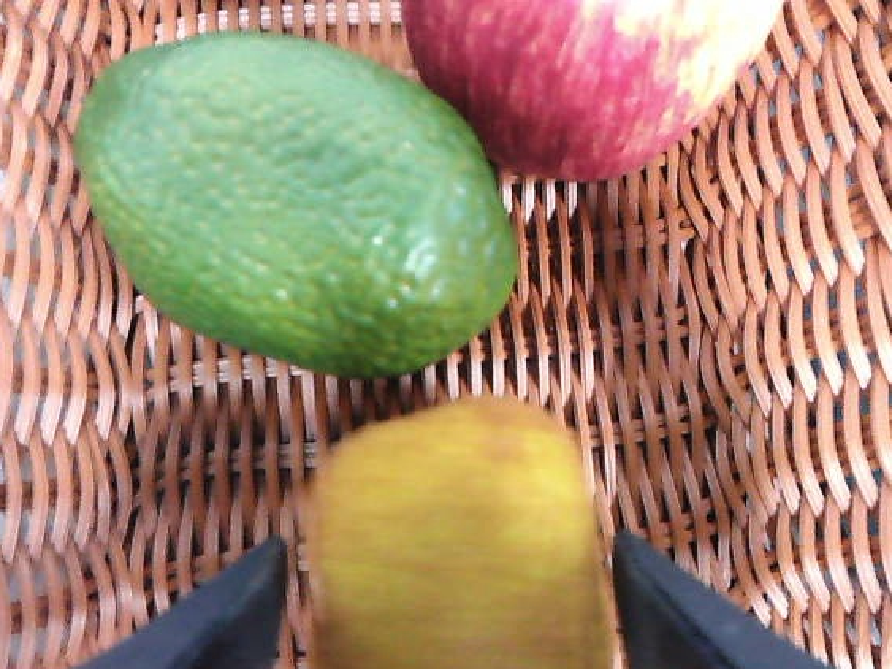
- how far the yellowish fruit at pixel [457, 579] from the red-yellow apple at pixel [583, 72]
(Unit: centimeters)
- 8.4 centimeters or so.
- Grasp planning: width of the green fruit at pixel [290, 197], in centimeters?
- Approximately 5.5 centimeters.
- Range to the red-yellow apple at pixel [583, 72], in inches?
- 4.7 inches.
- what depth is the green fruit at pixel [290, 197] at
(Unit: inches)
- Depth: 4.6 inches.
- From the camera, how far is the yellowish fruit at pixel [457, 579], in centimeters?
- Around 10.9 centimeters.
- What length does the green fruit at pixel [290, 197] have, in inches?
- 3.2 inches end to end.
